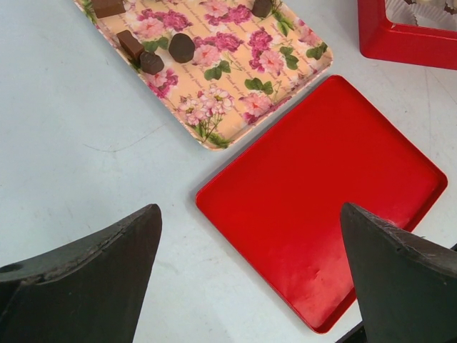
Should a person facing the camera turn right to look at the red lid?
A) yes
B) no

B)

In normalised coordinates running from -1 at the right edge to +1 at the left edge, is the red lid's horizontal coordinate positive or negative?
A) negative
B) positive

A)

